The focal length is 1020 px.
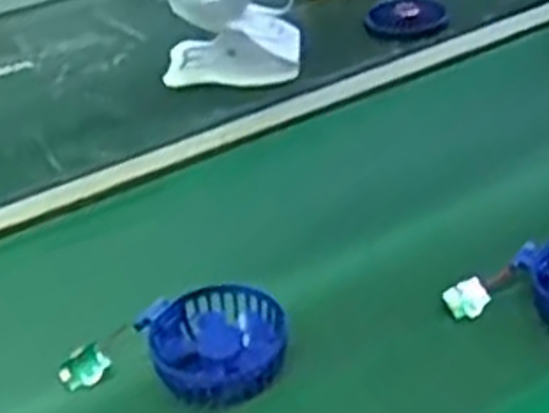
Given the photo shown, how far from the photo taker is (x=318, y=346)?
2.419ft

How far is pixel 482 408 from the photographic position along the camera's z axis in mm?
715

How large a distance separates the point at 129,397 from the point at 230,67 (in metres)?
0.396

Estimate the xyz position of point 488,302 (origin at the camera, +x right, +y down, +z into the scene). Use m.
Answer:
(0.152, 0.069, 0.725)

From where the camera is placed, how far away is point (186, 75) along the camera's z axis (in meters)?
1.034

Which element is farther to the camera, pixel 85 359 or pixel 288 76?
pixel 288 76

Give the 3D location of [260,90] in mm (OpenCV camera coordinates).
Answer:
(-14, -117, 1029)

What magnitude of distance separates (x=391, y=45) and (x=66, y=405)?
0.539 meters

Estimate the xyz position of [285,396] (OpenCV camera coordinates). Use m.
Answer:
(0.008, 0.135, 0.740)

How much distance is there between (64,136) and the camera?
3.214ft

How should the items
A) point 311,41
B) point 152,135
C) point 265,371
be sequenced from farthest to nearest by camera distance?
1. point 311,41
2. point 152,135
3. point 265,371

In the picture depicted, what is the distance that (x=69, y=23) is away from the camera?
1.192 metres

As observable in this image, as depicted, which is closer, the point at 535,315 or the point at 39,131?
the point at 535,315

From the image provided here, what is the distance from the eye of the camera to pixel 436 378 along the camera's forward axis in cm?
71.7

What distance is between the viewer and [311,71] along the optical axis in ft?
3.455

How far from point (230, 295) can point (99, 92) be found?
0.368m

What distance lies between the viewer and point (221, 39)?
1.020m

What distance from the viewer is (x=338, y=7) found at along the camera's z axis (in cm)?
115.1

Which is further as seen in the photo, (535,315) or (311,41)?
(311,41)

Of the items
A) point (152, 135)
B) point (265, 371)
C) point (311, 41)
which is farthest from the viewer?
point (311, 41)

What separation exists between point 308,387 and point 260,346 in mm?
78

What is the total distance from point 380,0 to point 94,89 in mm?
348
